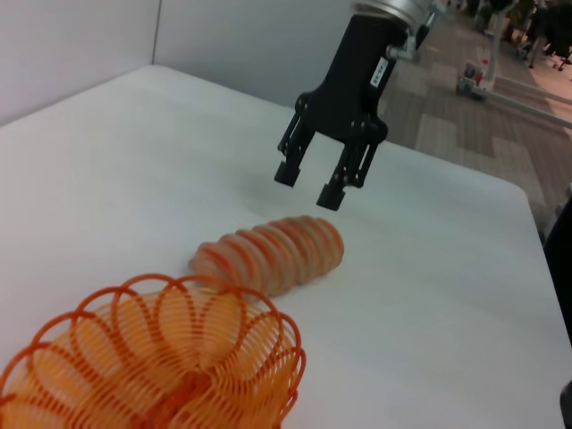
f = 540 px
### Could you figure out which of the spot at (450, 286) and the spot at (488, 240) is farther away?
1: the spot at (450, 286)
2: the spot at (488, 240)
2

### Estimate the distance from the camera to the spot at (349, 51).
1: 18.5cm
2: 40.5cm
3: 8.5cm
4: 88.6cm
2

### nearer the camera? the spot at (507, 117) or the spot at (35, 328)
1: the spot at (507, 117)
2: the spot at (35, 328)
2

